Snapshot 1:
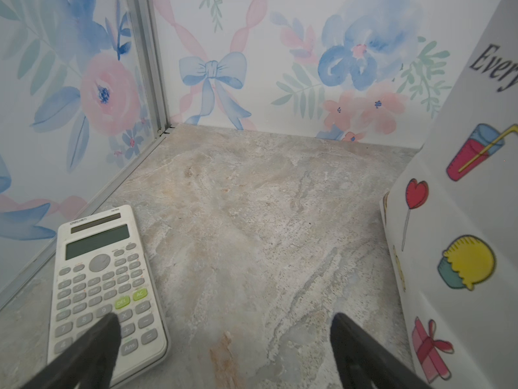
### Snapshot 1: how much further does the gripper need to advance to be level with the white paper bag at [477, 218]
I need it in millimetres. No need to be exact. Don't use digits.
thirty-nine millimetres

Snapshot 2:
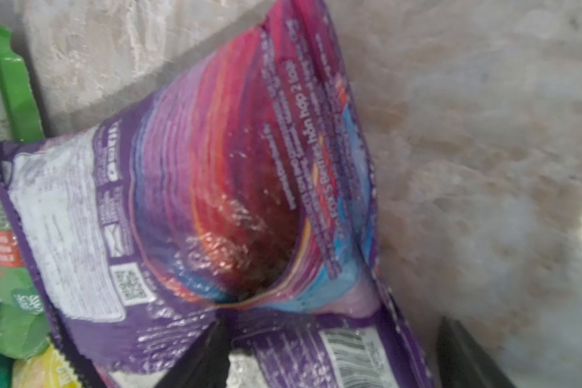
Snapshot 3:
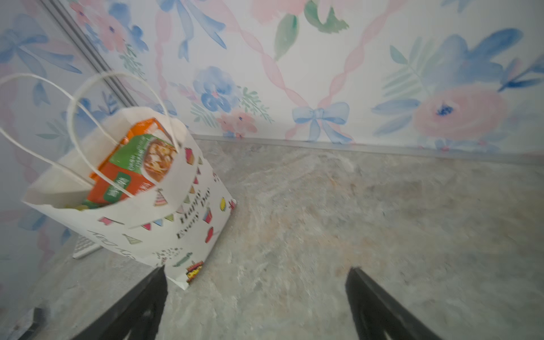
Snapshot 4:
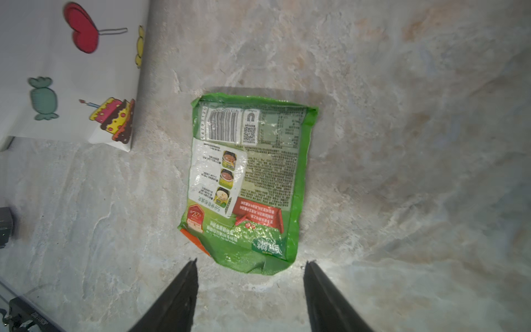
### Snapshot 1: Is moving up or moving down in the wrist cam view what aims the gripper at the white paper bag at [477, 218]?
up

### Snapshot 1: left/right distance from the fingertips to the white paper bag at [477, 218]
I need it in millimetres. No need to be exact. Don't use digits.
right by one hundred thirty-eight millimetres

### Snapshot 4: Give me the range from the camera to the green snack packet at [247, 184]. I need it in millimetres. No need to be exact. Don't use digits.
one hundred seventy millimetres

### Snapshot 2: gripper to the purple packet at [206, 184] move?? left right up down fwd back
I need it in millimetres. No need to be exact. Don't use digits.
left by twenty-nine millimetres / up by forty-six millimetres / forward by four millimetres

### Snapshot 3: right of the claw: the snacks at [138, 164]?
nope

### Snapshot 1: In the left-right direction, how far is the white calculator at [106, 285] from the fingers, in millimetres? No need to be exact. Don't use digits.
left by one hundred four millimetres

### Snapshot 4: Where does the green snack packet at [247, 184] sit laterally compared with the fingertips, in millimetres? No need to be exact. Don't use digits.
left by two millimetres

